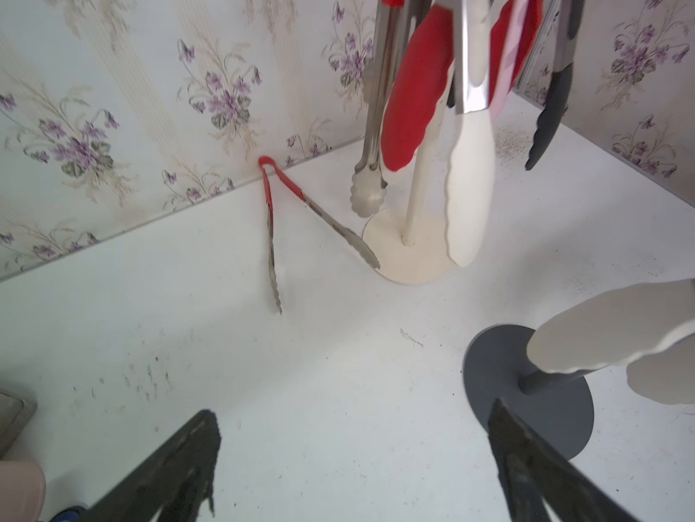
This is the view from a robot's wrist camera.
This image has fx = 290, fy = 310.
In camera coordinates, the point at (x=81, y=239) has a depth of 0.480 m.
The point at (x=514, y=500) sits 0.081 m from the camera.
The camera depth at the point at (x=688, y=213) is 0.454 m.
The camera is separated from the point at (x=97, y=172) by 0.432 m.
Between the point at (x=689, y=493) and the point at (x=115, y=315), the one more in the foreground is the point at (x=689, y=493).
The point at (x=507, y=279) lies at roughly 0.408 m from the camera.
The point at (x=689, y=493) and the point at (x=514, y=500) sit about 0.382 m from each other.
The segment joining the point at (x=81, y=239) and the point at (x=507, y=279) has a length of 0.659 m.
